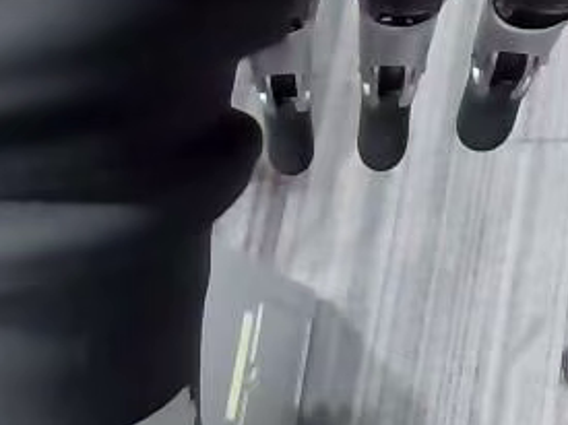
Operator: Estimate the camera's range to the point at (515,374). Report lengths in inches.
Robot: approximately 22.3 inches
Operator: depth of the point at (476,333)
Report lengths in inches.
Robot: approximately 23.4 inches
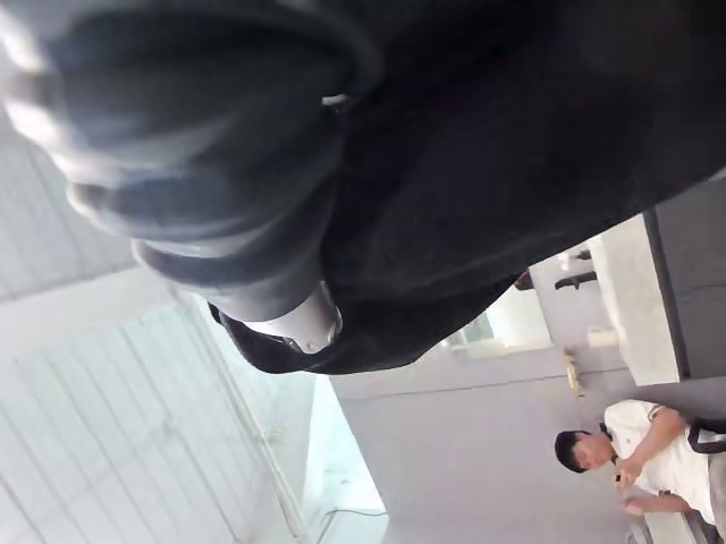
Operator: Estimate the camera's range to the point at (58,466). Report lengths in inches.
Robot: approximately 62.0 inches
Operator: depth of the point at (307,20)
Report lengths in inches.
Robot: approximately 3.8 inches
